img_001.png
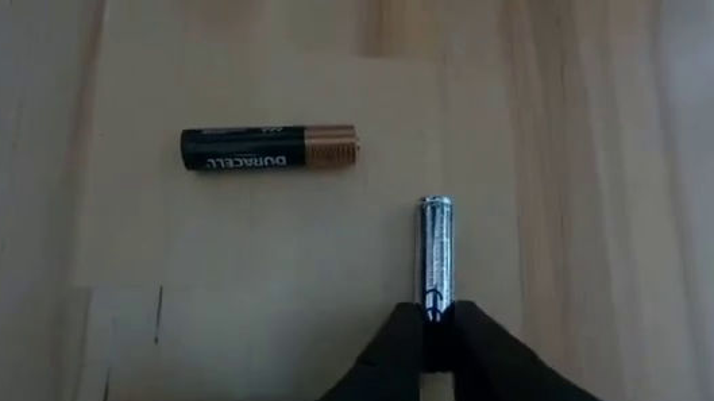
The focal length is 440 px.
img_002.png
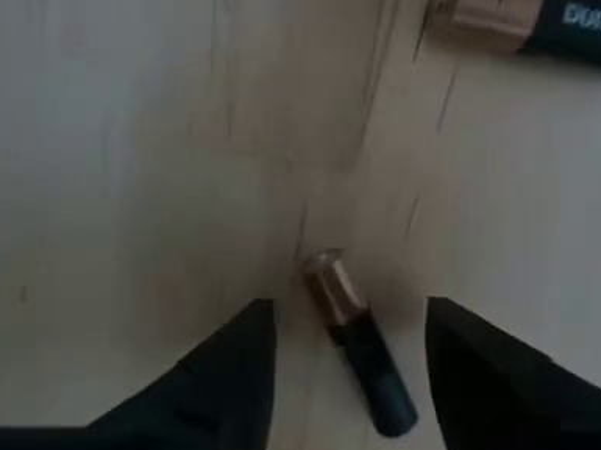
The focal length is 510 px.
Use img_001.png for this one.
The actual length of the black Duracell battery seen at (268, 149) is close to 4.3 centimeters.
